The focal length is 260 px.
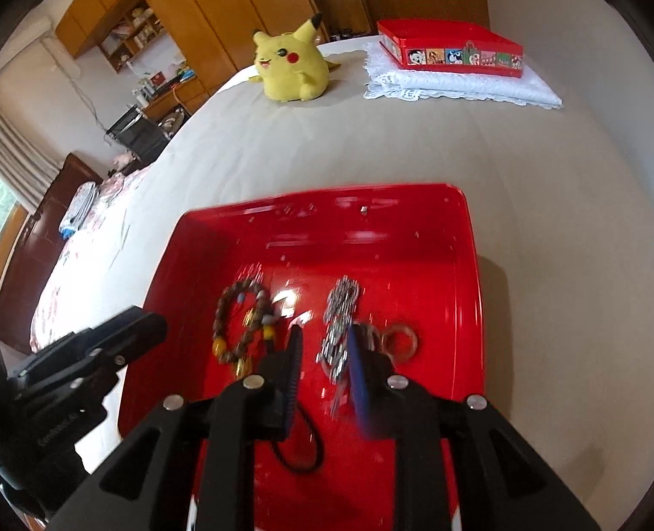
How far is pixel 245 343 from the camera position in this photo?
0.661 feet

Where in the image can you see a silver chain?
[340, 318]

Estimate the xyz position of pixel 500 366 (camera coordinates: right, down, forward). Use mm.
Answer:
(125, 71, 147)

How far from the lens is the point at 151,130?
62.97 inches

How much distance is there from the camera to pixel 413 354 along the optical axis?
17.3 cm

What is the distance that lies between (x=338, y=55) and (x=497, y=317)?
0.70m

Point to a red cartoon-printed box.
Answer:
(449, 48)

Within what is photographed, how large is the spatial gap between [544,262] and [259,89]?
26.21 inches

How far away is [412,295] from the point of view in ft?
0.64

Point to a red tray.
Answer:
[468,263]

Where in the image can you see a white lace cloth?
(464, 86)

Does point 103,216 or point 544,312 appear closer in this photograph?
point 544,312

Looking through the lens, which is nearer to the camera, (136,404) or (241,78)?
(136,404)

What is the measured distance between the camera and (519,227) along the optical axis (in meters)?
0.19

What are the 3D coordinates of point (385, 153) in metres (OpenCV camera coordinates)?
(0.068, -0.130, 0.280)

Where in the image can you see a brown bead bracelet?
(233, 305)

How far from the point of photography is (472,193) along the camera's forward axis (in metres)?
0.22

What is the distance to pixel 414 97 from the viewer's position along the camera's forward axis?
326 millimetres

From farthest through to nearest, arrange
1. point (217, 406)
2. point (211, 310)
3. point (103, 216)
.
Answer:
point (103, 216) → point (211, 310) → point (217, 406)

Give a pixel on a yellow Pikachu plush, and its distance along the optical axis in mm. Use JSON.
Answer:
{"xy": [290, 60], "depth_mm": 324}

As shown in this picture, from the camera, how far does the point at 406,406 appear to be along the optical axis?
6.5 centimetres

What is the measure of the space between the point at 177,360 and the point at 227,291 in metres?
0.09

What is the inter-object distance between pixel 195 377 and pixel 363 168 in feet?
0.92
